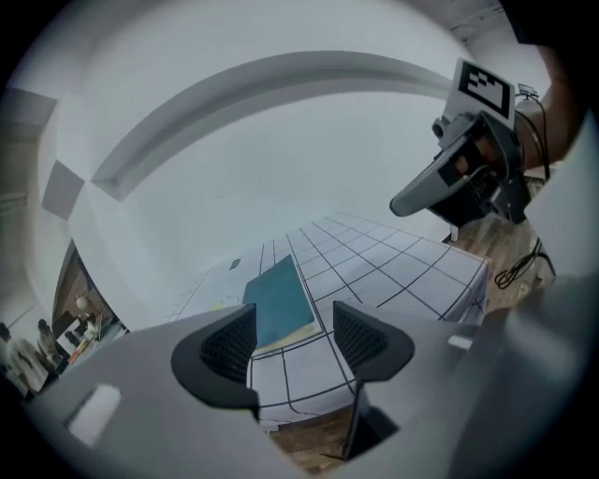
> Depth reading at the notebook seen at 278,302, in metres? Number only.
0.218
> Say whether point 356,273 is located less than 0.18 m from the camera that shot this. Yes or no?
no
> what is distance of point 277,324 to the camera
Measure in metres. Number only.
0.180
